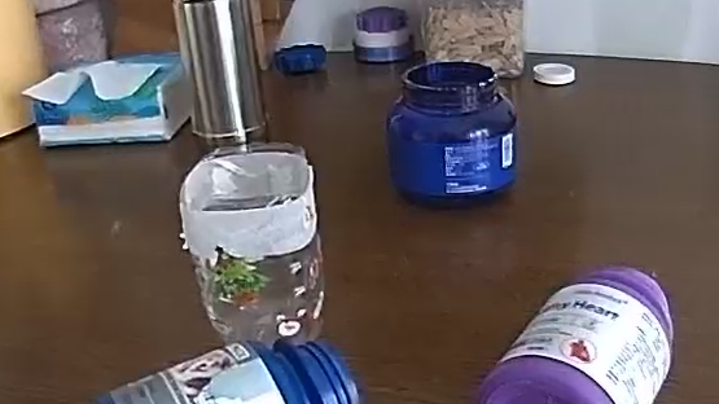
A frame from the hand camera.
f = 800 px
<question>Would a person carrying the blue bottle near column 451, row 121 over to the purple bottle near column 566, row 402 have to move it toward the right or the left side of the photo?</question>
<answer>right</answer>
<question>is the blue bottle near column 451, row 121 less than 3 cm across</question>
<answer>no</answer>
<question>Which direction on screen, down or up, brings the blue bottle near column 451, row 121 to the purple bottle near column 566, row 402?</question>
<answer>down</answer>
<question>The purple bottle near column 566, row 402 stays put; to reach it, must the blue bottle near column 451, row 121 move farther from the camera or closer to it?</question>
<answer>closer</answer>
